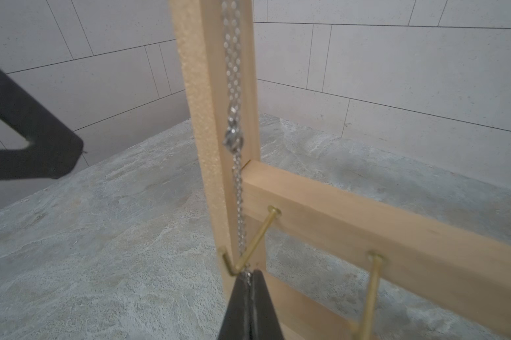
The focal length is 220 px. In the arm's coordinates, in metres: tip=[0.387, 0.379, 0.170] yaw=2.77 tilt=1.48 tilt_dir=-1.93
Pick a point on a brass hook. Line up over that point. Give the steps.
Brass hook: at (234, 269)
Where the gripper would land: below the picture
Error right in the picture ≈ -0.005 m
Error up in the picture ≈ -0.004 m
Picture right, in the arm's axes = (cos(yaw), sin(yaw)) = (cos(2.77), sin(2.77)) = (-0.932, 0.363)
Picture up, in the arm's axes = (-sin(yaw), cos(yaw)) = (-0.363, -0.932)
Move = error right × picture right + error up × picture up = -0.005 × (-0.932, 0.363) + (-0.004) × (-0.363, -0.932) = (0.006, 0.002) m
Goal = tip + move = (0.387, 0.379) + (0.006, 0.002) = (0.393, 0.381) m
Distance to move = √(0.006² + 0.002²) = 0.006 m
Already lined up (within 0.02 m)? 0.006 < 0.02, so yes
